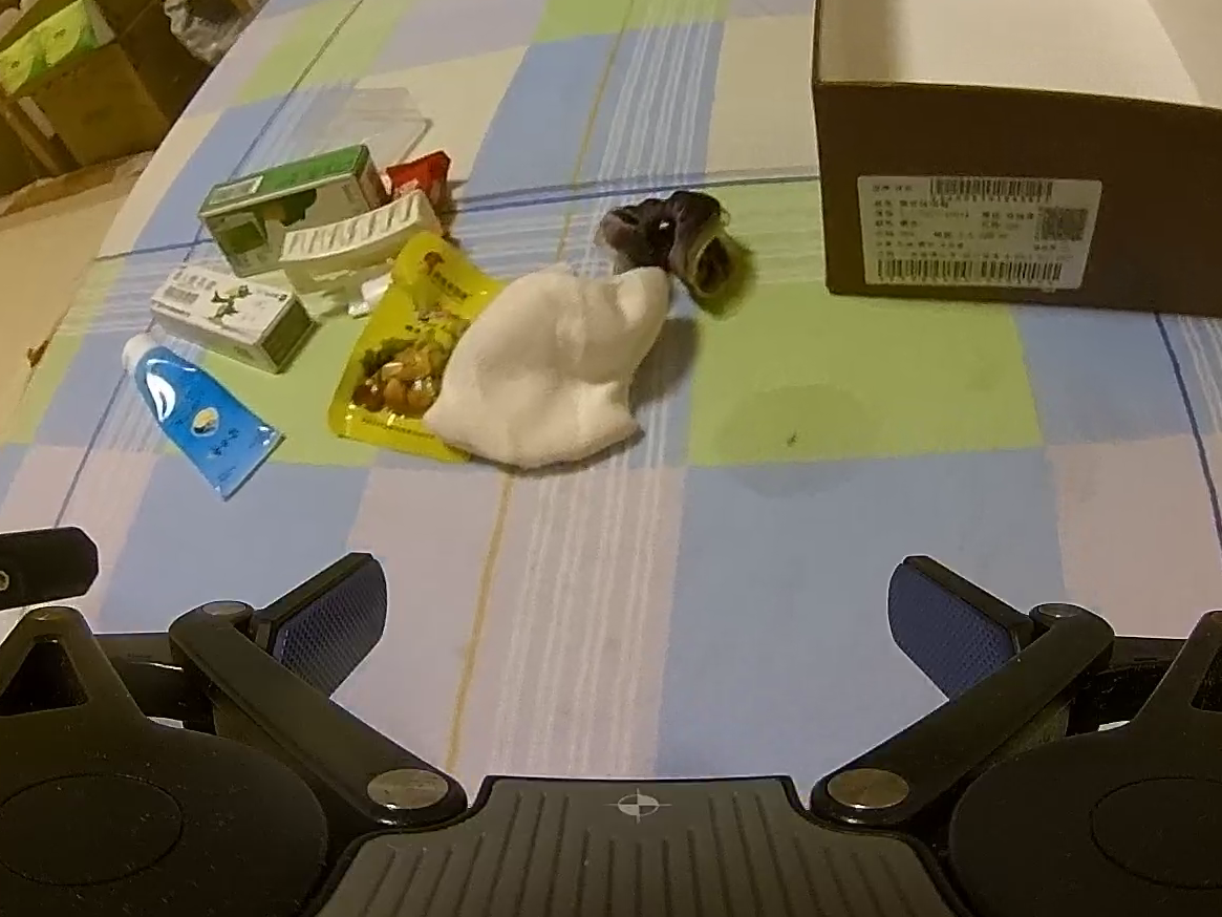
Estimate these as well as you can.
[INFO] the white cloth aperture needed (inches): 2.8
[INFO] the brown box at <1067, 101> distance from lens (inches): 9.4
[INFO] straight-line distance the brown box at <1067, 101> to the white cloth at <536, 380> (inches): 9.2
